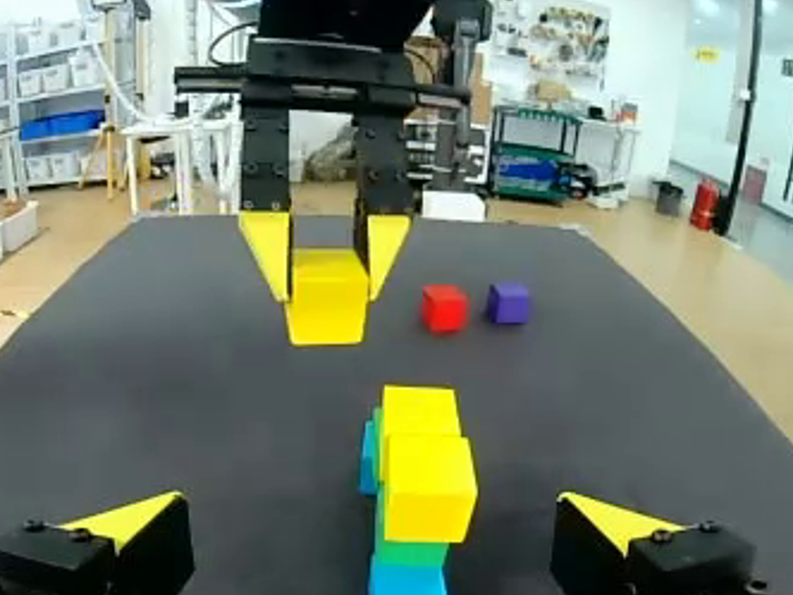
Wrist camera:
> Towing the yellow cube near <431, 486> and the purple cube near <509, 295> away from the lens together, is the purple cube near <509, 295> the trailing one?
No.
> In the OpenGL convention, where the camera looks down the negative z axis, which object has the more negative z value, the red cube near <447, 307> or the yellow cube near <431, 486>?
The red cube.
